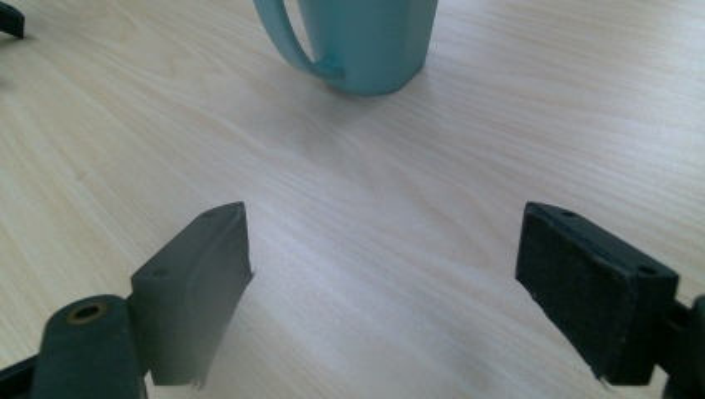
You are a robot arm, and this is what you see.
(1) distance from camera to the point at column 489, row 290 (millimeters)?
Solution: roughly 150 millimeters
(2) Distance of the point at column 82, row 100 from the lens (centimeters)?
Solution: roughly 25.1 centimeters
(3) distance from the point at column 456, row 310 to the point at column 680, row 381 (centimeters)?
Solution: roughly 8.9 centimeters
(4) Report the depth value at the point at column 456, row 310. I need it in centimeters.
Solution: roughly 14.7 centimeters
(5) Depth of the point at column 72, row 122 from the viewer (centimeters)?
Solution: roughly 23.9 centimeters
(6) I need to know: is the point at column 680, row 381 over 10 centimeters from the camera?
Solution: nope
